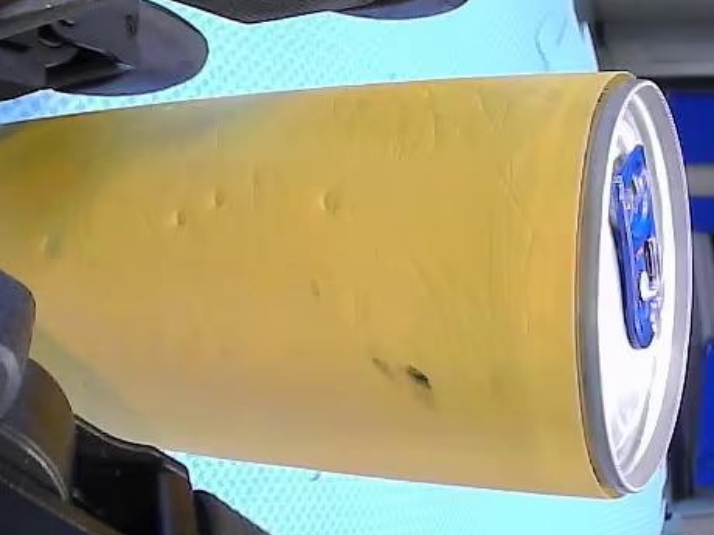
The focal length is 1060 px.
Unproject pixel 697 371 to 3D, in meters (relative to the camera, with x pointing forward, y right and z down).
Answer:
(2.938, 1.006, 0.302)

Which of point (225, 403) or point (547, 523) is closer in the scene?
point (225, 403)

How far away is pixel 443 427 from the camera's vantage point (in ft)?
0.414

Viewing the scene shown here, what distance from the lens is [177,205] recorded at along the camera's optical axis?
0.453 ft

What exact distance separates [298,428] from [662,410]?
0.178 feet

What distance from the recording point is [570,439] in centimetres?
12.0

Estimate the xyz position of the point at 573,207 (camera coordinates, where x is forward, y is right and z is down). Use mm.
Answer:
(114, 24, -7)

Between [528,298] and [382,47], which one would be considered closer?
[528,298]

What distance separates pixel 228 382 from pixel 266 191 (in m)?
0.025

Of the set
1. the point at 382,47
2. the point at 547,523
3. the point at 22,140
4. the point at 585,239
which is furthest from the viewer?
the point at 547,523

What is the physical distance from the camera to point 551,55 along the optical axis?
1.653 ft

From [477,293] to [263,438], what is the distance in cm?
4.2

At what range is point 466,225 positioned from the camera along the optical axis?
0.391 feet

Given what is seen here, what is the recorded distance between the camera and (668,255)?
0.485ft

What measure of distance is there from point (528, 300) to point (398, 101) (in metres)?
0.034

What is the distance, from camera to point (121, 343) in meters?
0.142

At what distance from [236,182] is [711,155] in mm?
2609

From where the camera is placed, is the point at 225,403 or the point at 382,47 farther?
the point at 382,47

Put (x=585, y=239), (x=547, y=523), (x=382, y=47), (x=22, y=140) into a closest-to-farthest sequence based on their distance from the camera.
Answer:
(x=585, y=239) < (x=22, y=140) < (x=382, y=47) < (x=547, y=523)

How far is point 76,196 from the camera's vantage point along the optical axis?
147 mm

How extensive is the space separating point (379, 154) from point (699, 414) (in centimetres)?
301.3

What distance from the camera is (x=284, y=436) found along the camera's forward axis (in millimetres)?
140

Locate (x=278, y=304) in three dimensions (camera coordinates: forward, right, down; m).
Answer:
(0.130, -0.010, 0.005)
